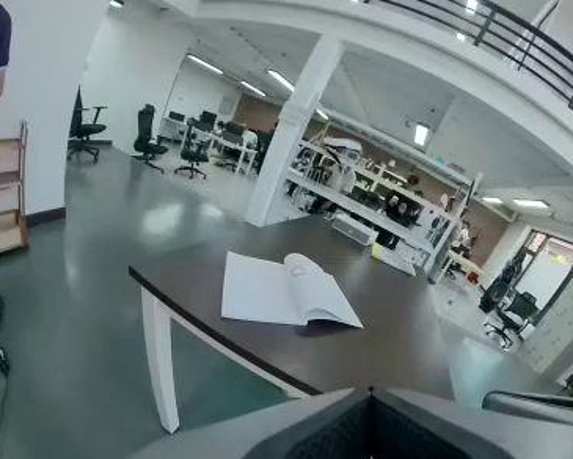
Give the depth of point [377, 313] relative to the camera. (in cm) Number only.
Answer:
64.6
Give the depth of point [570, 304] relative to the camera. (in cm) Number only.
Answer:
203.0
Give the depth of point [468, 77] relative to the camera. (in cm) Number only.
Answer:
174.2
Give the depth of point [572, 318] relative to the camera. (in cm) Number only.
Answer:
184.2
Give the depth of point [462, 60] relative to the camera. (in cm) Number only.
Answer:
173.5
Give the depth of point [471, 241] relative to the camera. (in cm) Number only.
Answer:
429.1
